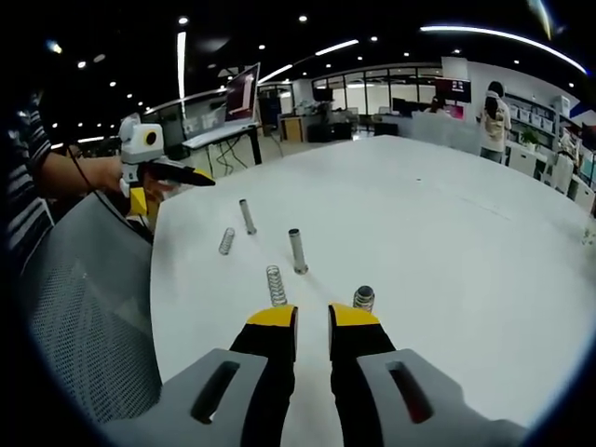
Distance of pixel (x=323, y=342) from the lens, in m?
Roughly 0.150 m.
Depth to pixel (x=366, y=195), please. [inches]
It's roughly 15.1 in from the lens.
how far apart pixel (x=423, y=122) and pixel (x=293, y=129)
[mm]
I get 4347 mm.
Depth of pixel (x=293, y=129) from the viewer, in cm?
Close to 477.9 cm.
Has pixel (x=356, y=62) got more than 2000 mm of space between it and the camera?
yes
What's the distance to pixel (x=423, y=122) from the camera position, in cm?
It's 94.3 cm away.
